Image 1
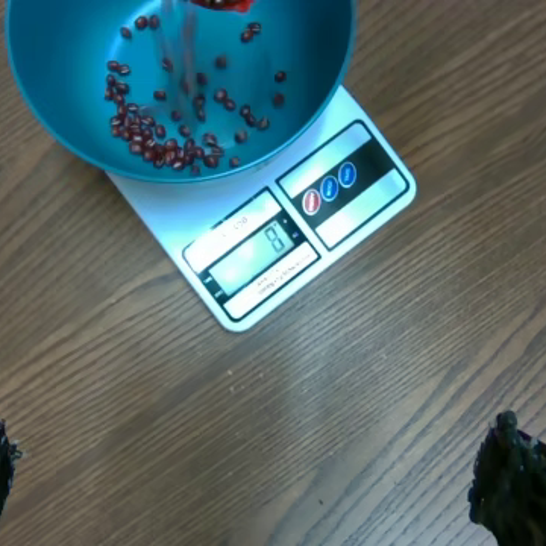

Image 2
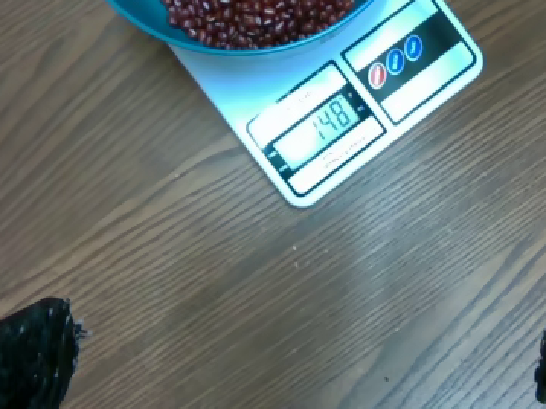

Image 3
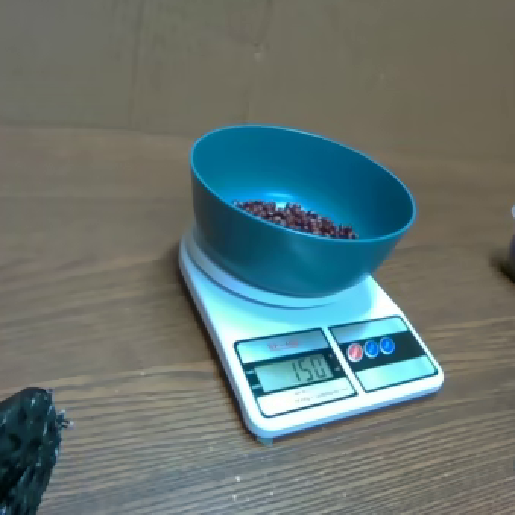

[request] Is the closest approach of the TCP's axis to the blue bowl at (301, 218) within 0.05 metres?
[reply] no
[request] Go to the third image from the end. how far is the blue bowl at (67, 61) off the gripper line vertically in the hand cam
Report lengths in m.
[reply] 0.059 metres up
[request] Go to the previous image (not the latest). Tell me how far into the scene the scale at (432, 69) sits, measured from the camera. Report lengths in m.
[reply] 0.307 metres
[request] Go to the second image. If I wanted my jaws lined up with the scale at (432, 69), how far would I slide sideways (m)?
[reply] 0.071 metres to the right
